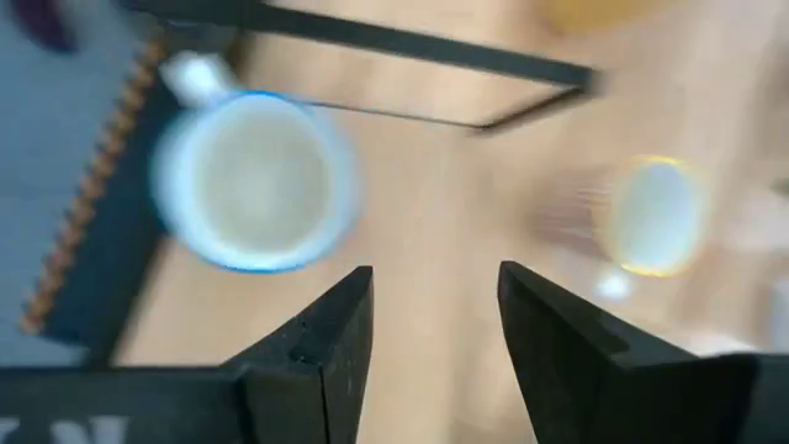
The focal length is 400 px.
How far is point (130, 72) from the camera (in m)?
1.03
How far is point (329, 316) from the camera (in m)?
0.08
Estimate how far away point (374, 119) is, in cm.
32.2
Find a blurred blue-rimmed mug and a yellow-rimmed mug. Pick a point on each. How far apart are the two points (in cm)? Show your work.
Blurred blue-rimmed mug: at (257, 179), depth: about 18.4 cm
Yellow-rimmed mug: at (655, 216), depth: about 30.5 cm
Difference across the image: about 26.4 cm
Depth difference = 30.5 - 18.4 = 12.1 cm
Total distance = sqrt(difference across the image^2 + depth difference^2) = sqrt(26.4^2 + 12.1^2) = 29.0 cm
